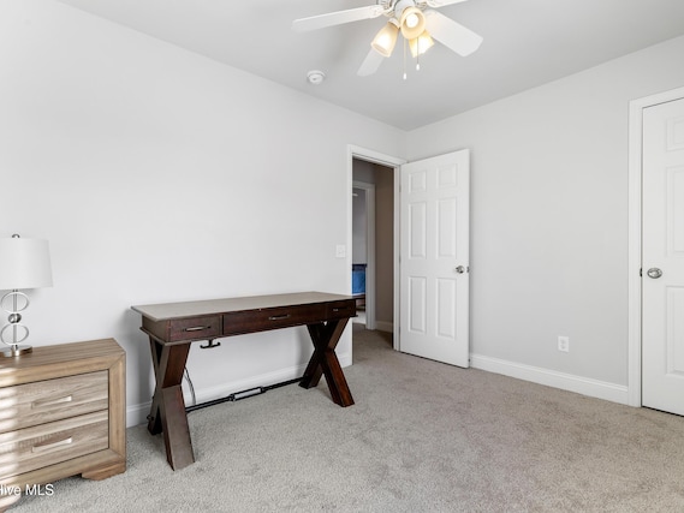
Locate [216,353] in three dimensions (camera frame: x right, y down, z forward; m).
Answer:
(-0.89, 0.69, 2.55)

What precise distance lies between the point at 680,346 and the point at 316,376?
2.45 m

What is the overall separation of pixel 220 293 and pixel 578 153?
9.52ft

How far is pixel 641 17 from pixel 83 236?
3.46m

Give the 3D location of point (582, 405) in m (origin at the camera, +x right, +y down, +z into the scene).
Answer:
(1.67, 1.04, 2.59)

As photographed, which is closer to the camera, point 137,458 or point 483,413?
point 137,458

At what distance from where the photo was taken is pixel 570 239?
9.52 ft

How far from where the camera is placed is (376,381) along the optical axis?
9.86 ft

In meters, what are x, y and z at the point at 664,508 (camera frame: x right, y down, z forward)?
(1.32, 1.04, 1.54)

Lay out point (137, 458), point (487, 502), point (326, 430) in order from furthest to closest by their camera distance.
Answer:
point (326, 430)
point (137, 458)
point (487, 502)

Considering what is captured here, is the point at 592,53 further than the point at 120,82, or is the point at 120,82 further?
the point at 592,53

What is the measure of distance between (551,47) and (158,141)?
8.72 feet

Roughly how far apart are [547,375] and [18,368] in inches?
134

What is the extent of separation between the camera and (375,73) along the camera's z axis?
277cm

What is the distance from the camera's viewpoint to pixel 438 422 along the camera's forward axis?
228 centimetres

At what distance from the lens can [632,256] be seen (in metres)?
2.60

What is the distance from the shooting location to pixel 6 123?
1.81m

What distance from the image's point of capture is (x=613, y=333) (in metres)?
2.69

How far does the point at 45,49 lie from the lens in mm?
1911

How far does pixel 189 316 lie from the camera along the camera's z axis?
5.92 feet

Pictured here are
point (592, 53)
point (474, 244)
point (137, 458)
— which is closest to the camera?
point (137, 458)

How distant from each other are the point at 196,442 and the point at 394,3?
8.15 ft

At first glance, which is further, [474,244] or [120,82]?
[474,244]
